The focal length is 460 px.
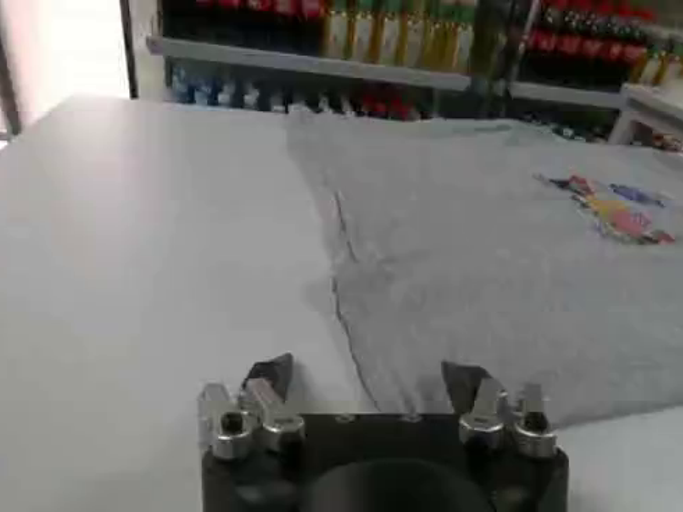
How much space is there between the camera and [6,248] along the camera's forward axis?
0.243 meters

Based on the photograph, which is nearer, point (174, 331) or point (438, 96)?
point (174, 331)

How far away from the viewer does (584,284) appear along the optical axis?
0.297m

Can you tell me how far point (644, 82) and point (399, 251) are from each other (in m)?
1.277

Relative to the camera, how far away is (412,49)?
1.272 meters

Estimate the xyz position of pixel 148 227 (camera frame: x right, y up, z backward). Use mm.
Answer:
(-118, 17, -280)

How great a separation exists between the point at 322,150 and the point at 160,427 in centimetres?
28.3

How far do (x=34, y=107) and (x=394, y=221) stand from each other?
2.047 meters

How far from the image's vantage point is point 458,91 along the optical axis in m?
1.365

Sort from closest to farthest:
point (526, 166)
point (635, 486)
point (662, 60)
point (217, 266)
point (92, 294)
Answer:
1. point (635, 486)
2. point (92, 294)
3. point (217, 266)
4. point (526, 166)
5. point (662, 60)

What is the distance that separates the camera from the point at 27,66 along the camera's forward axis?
5.701 ft

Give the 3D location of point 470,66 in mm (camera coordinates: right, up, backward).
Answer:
(371, 545, -1319)

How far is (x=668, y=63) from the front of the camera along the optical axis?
1.147 m

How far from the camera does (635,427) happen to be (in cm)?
20.9

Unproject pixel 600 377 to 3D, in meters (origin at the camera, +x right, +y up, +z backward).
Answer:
(0.131, -0.062, -0.230)

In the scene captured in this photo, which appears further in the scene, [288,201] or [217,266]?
[288,201]

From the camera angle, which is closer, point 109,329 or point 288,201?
point 109,329

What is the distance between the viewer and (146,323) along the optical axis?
8.50 inches

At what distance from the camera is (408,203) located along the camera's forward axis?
35.0cm

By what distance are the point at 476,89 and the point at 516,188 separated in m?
1.022

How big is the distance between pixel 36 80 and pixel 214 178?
190.0cm

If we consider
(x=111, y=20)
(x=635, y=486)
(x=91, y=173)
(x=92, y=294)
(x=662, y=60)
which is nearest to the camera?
(x=635, y=486)

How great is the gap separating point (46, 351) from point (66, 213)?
115 millimetres
